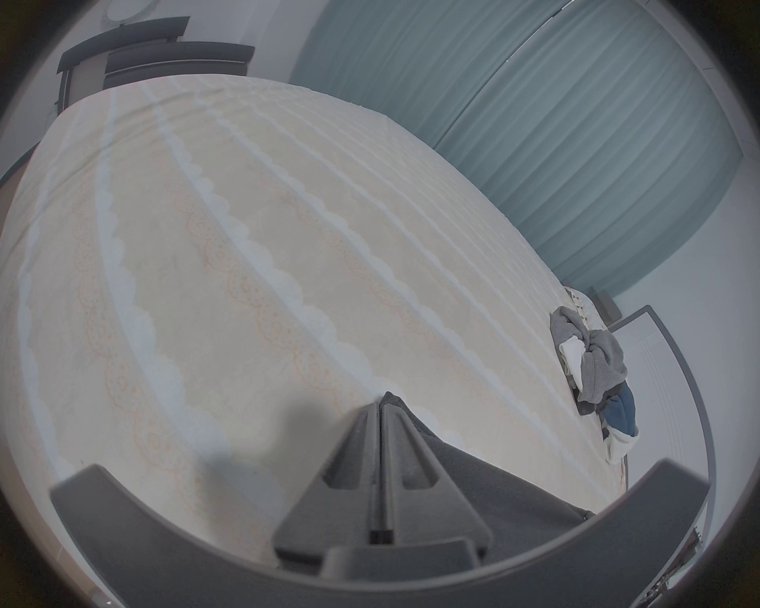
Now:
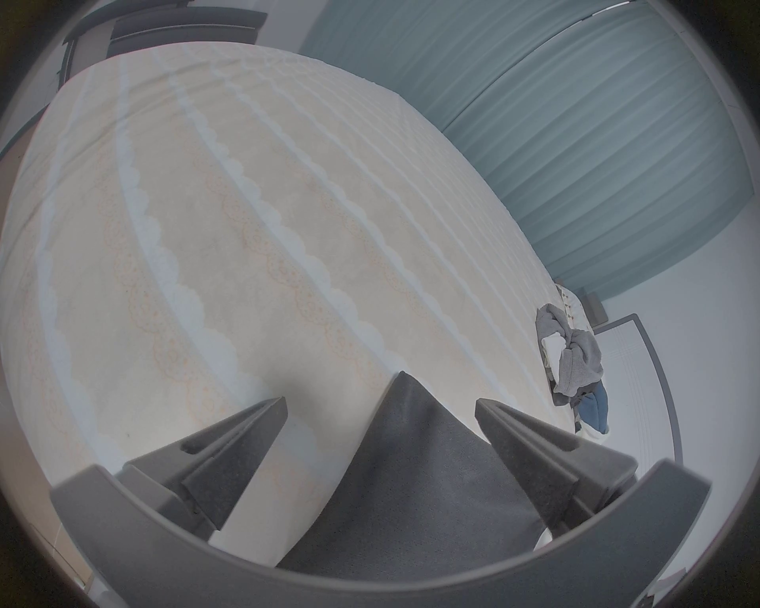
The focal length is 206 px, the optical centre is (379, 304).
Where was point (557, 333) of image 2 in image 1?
[574, 336]
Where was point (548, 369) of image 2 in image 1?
[569, 377]
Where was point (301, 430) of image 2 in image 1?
[261, 477]
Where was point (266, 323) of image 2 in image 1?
[222, 349]
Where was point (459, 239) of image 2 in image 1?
[457, 246]
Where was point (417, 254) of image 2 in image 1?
[410, 263]
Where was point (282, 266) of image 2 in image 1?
[245, 283]
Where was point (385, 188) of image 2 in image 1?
[370, 198]
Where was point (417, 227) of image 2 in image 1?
[409, 235]
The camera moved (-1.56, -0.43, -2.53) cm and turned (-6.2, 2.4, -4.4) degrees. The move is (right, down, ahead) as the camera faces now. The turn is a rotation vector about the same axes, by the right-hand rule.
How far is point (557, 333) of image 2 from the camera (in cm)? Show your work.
In image 1: (574, 336)
Lens distortion: too large to triangulate
Estimated depth ≈ 37.0 cm
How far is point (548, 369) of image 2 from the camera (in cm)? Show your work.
In image 1: (569, 377)
Lens distortion: too large to triangulate
Estimated depth ≈ 33.7 cm
